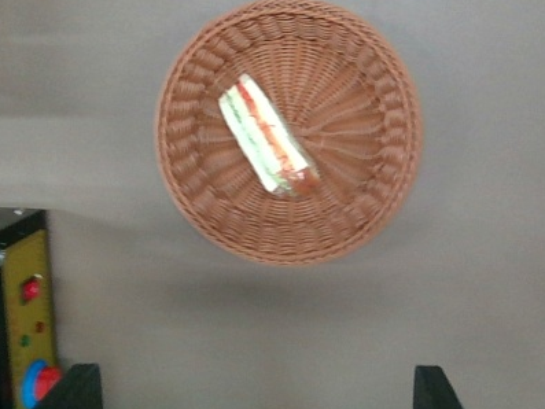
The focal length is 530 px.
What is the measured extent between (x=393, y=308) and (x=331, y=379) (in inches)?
5.07

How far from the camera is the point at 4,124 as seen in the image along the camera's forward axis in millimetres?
659

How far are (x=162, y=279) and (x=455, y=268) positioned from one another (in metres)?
0.37

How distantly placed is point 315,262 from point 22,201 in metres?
0.37

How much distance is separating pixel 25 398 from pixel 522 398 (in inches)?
24.90

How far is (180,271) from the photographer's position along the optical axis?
2.248 feet

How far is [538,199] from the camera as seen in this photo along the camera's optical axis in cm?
63.3

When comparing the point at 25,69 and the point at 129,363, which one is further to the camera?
the point at 129,363

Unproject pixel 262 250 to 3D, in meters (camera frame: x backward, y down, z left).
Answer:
(-0.624, 0.054, 0.011)

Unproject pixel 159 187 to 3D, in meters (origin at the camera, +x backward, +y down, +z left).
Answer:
(-0.663, -0.021, 0.137)

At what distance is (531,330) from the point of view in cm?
67.1

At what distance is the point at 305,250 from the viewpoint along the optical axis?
2.046ft

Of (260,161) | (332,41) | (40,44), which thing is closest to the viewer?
(260,161)

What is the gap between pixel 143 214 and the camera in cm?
67.2

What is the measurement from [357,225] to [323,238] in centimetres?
4.3

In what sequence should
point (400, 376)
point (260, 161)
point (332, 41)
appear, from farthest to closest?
point (400, 376) → point (332, 41) → point (260, 161)

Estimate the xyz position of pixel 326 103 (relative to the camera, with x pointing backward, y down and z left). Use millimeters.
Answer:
(-615, -117, -63)

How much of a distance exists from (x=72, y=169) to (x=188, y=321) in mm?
241

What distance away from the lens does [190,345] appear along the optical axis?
0.71 m

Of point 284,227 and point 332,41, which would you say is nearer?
point 332,41

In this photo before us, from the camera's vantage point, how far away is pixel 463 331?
0.68 meters

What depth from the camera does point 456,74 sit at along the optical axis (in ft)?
1.99

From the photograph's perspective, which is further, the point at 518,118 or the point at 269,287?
the point at 269,287
